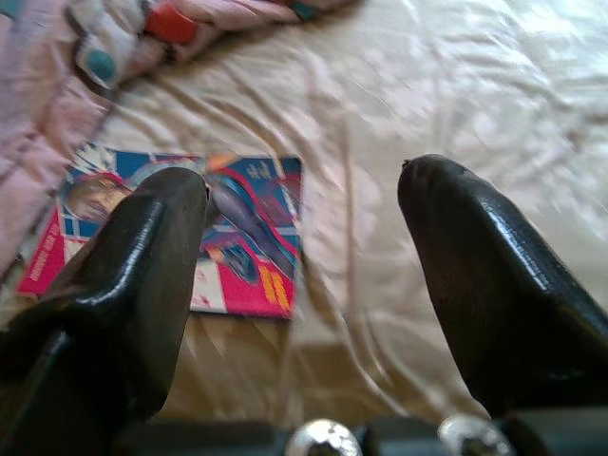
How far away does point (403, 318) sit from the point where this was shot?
12.0 inches.
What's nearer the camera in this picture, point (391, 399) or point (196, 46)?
Point (391, 399).
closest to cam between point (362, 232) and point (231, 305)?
Point (231, 305).
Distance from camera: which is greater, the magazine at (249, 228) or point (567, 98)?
Point (567, 98).
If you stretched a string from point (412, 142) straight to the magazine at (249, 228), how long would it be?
8.0 inches.
